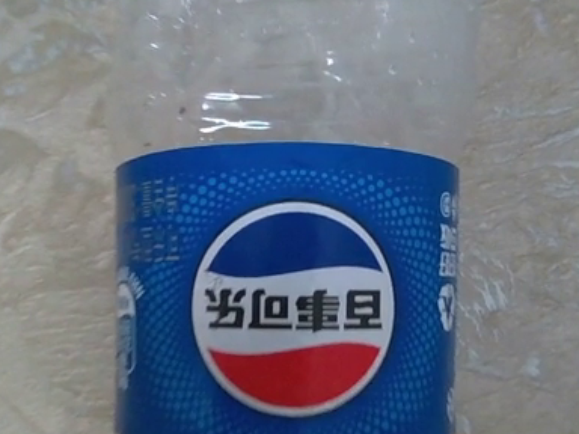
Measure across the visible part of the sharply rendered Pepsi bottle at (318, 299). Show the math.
True size ≈ 4.9 cm
Endpoints: (118, 299), (454, 299)
Apparent size = 454 − 118 = 336 px
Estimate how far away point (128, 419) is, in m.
0.09
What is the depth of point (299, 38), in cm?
7.8
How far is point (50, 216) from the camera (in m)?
0.14
